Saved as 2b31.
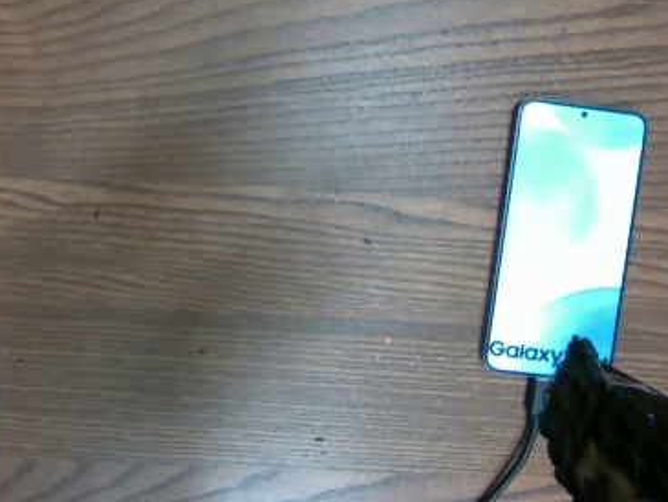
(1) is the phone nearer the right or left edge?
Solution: right
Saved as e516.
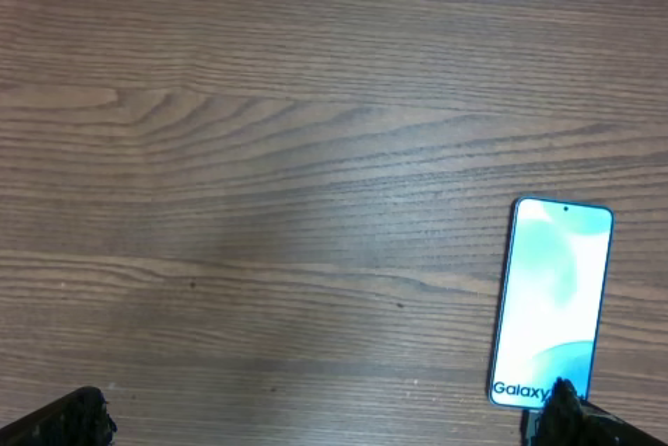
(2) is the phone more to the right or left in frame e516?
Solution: right
